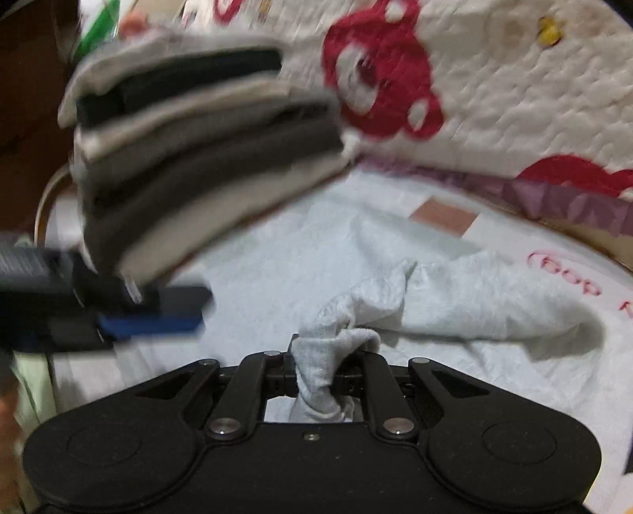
Looking at this photo, what's the depth of the point at (94,233)?

Approx. 0.223m

Looking at this photo, what's the depth of the point at (414,226)?

Approx. 0.308m

Looking at this photo, what's the depth of the point at (230,186)?

Approx. 0.310m

Looking at this photo, what's the depth of the point at (332,87)?

Approx. 0.417m

Looking at this photo, what's the depth of the point at (264,57)?

Approx. 0.295m

Looking at this photo, what's the depth of the point at (546,350)?

Approx. 0.163m

i need the depth for the point at (135,159)

Approx. 0.237m

Report the point-to-point distance between the point at (230,186) and the point at (332,87).

Approx. 0.267m

